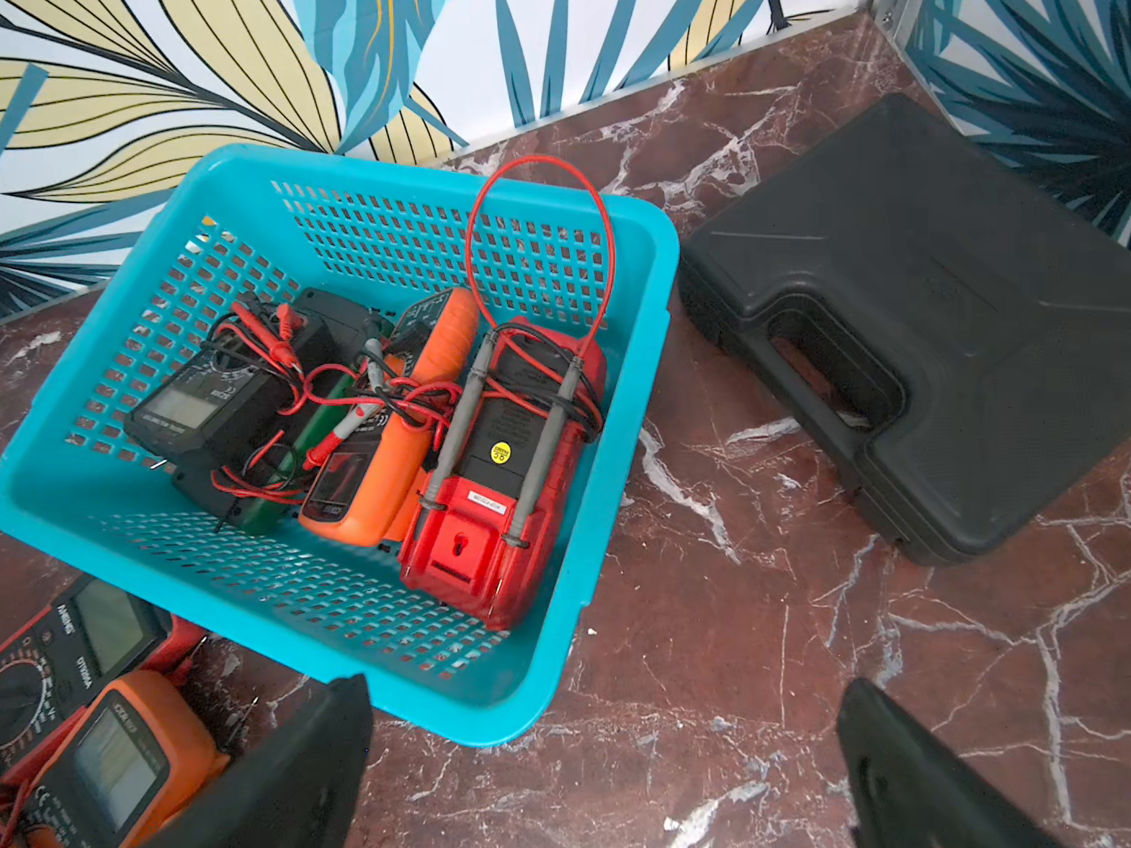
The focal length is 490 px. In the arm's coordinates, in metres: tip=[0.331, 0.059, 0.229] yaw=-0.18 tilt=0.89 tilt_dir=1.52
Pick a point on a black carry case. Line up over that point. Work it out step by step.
Black carry case: at (963, 336)
Going straight down, the gripper lands at: (653, 671)
Offset right in the picture ≈ 0.177 m
Offset up in the picture ≈ 0.157 m
Picture right, in the arm's axes = (cos(yaw), sin(yaw)) = (cos(-0.18), sin(-0.18)) = (0.984, -0.179)
Picture up, in the arm's axes = (-sin(yaw), cos(yaw)) = (0.179, 0.984)
Move = offset right × picture right + offset up × picture up = 0.177 × (0.984, -0.179) + 0.157 × (0.179, 0.984) = (0.202, 0.123) m
Target = tip + move = (0.331, 0.059) + (0.202, 0.123) = (0.533, 0.182) m
Length of the move = √(0.202² + 0.123²) = 0.237 m
Lined up before the move (within 0.02 m)? 0.237 ≥ 0.02, so no
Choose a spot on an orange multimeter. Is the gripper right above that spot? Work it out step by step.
Orange multimeter: at (133, 748)
Going straight down, the gripper lands at: (653, 671)
Offset right in the picture ≈ -0.298 m
Offset up in the picture ≈ -0.041 m
Picture right, in the arm's axes = (cos(yaw), sin(yaw)) = (cos(-0.18), sin(-0.18)) = (0.984, -0.179)
Picture up, in the arm's axes = (-sin(yaw), cos(yaw)) = (0.179, 0.984)
Move = offset right × picture right + offset up × picture up = -0.298 × (0.984, -0.179) + (-0.041) × (0.179, 0.984) = (-0.301, 0.013) m
Target = tip + move = (0.331, 0.059) + (-0.301, 0.013) = (0.030, 0.072) m
Length of the move = √((-0.301)² + 0.013²) = 0.301 m
Lined up (within 0.02 m)? 0.301 ≥ 0.02, so no
